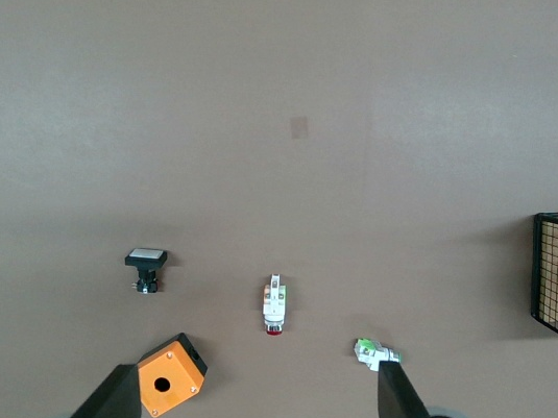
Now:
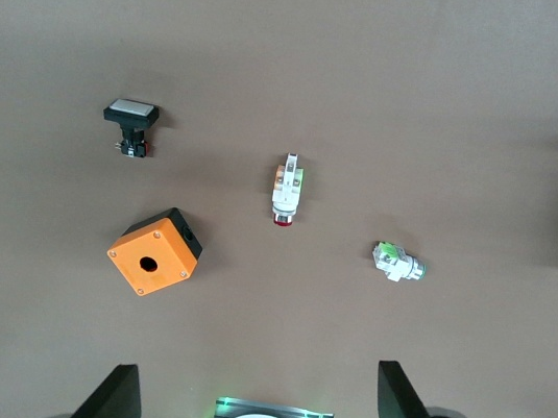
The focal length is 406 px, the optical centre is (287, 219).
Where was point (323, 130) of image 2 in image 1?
[297, 253]
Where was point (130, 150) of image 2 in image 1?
[145, 288]
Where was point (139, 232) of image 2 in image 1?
[153, 356]
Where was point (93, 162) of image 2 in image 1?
[113, 301]
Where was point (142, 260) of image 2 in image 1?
[156, 381]
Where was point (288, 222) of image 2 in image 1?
[278, 331]
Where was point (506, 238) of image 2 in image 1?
[461, 320]
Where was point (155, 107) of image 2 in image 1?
[164, 251]
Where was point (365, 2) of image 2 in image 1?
[312, 160]
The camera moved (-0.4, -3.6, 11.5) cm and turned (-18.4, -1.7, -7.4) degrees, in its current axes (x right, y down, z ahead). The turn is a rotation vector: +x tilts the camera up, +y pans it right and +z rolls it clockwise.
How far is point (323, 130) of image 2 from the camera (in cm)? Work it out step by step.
Match in image 1: (297, 253)
Lens distortion: small
Corrected for the turn = (297, 253) rotated by (18.4, 1.7, 7.4) degrees = (314, 123)
Disparity in x = 314 - 323 = -9 px, too small to triangulate
Depth ≈ 45.7 cm
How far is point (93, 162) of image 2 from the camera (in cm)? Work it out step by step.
Match in image 1: (113, 301)
Lens distortion: small
Corrected for the turn = (113, 301) rotated by (18.4, 1.7, 7.4) degrees = (127, 147)
Disparity in x = 127 - 93 = 34 px
Pixels from centre = 127 - 287 = -160 px
Depth = (focal length * move right - pixels from centre * move ahead) / disparity = (406 * (-0.4) - (-160) * 11.5) / 34 = (-162.4 - (-1840)) / 34 = 1677.6 / 34 = 49.3 cm
